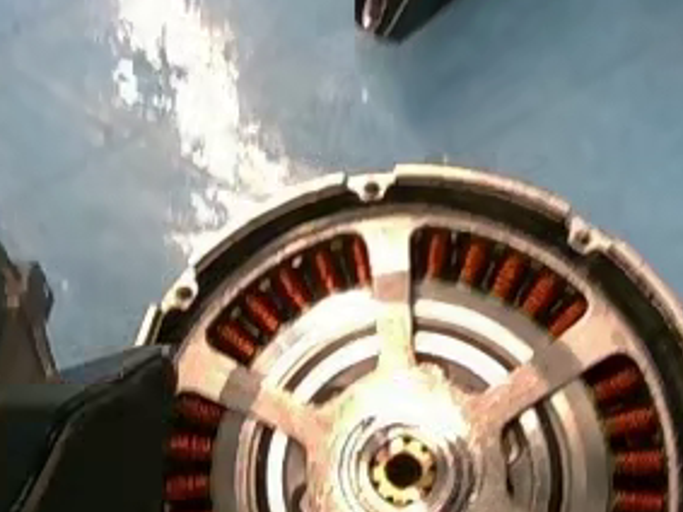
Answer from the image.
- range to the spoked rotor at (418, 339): 5.3 inches
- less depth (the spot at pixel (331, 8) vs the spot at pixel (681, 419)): the spot at pixel (681, 419)
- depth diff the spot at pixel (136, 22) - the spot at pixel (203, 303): 2.1 inches
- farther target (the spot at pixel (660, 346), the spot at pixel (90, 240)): the spot at pixel (90, 240)
